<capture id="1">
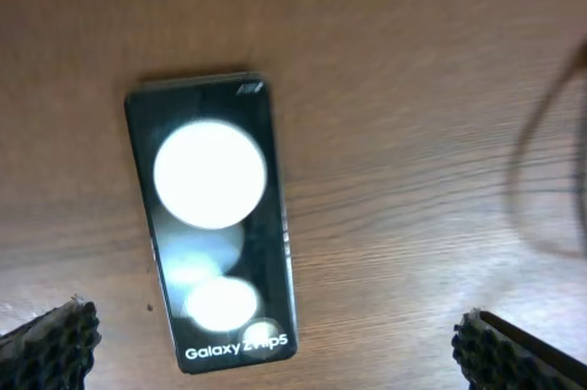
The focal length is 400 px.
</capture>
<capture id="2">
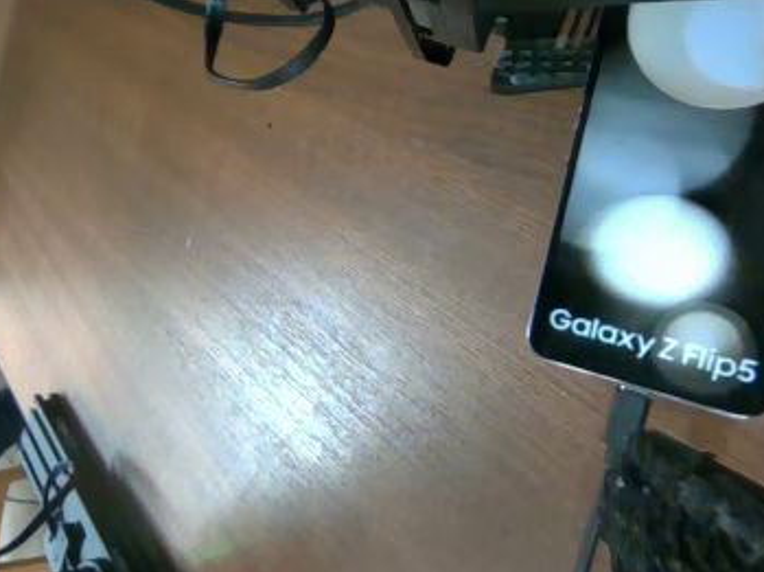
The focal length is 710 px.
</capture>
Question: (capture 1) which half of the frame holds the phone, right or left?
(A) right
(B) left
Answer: B

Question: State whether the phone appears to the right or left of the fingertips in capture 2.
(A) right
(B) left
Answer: A

